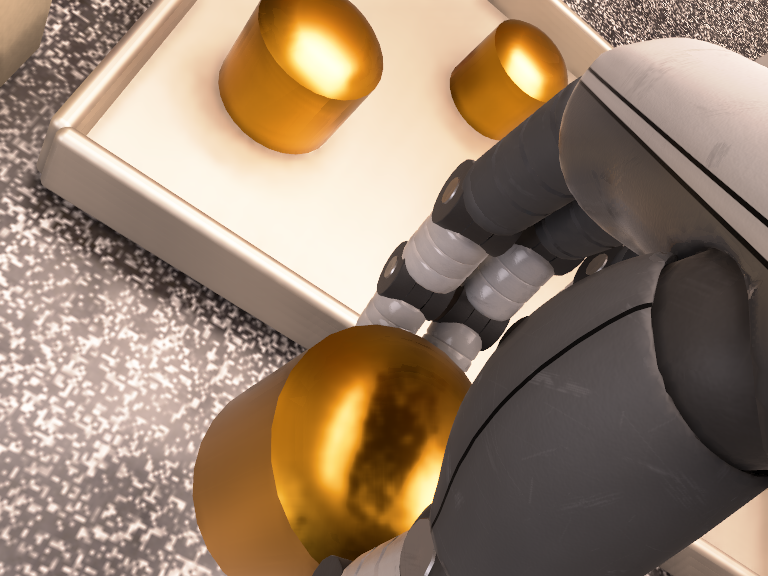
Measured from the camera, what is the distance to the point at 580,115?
0.496ft

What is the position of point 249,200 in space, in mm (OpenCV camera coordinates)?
(-84, -55, 459)

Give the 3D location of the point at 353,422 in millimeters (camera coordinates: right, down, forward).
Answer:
(-8, 36, 199)

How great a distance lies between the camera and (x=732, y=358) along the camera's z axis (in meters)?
0.093

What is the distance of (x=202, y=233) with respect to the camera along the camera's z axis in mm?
388

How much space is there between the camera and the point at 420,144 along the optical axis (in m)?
0.559

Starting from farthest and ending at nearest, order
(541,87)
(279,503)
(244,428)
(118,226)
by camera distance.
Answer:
(541,87)
(118,226)
(244,428)
(279,503)

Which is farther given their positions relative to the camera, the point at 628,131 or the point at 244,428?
the point at 244,428

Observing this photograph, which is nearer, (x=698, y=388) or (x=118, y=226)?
(x=698, y=388)

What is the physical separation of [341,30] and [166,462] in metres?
0.269

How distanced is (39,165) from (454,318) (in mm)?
268

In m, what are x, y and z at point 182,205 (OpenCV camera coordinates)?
(-0.105, -0.043, 0.384)

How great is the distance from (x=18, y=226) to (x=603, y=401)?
1.219 feet

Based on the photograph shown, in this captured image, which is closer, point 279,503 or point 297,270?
point 279,503

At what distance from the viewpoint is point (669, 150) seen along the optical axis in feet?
0.387

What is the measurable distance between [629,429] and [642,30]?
2.784 ft

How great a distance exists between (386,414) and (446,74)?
17.90 inches

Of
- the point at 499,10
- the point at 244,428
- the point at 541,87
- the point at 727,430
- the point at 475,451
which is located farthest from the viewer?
the point at 499,10

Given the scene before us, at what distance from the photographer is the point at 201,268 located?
1.365 feet

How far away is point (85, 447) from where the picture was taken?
37.1 centimetres

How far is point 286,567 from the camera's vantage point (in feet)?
0.675

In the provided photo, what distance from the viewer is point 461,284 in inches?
9.98

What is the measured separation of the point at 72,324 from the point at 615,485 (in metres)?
0.348
